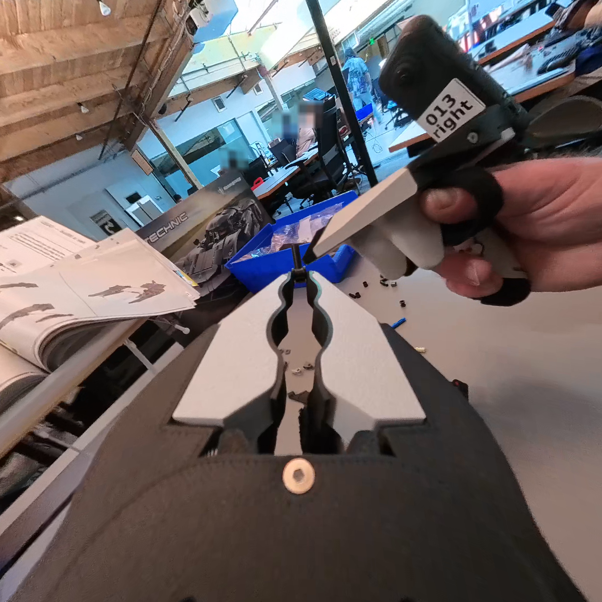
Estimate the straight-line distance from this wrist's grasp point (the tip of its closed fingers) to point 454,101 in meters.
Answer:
0.17

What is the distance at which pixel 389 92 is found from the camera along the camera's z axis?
0.645 feet

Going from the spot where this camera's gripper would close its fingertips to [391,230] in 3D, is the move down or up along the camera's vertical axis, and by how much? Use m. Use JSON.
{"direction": "up", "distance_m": 0.025}

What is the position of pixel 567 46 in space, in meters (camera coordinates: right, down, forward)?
(1.336, -1.272, 1.264)

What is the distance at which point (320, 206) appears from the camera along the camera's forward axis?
623mm

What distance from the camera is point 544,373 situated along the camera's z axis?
221 millimetres

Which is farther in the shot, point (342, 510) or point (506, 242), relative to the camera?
point (506, 242)

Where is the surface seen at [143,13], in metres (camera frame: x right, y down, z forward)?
(-2.474, -4.512, 3.966)

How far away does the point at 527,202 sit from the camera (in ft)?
0.46

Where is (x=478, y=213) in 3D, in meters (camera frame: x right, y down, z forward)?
(0.098, -0.048, 0.139)

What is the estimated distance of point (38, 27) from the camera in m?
3.17

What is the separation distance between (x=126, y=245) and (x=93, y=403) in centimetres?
172.1

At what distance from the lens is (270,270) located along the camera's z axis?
0.55 meters

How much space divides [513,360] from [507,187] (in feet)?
0.59

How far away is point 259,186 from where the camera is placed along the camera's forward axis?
293.6 centimetres

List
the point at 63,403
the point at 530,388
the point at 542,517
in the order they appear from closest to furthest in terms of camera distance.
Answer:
the point at 542,517 → the point at 530,388 → the point at 63,403

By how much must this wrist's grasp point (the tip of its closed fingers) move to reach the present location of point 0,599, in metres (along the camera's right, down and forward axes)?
(-0.386, 0.399, 0.172)

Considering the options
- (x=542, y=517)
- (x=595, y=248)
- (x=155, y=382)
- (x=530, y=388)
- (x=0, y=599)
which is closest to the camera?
(x=155, y=382)

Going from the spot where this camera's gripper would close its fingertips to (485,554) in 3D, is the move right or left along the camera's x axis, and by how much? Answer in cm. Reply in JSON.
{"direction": "right", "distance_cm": 2.9}

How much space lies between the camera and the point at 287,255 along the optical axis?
48.9 centimetres

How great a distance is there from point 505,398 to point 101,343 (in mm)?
479

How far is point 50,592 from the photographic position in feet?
0.13

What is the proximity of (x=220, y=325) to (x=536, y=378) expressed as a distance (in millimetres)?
274

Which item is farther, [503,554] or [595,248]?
[595,248]

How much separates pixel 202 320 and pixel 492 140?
583 mm

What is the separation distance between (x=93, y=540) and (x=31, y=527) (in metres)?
0.62

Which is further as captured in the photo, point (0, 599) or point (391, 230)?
point (0, 599)
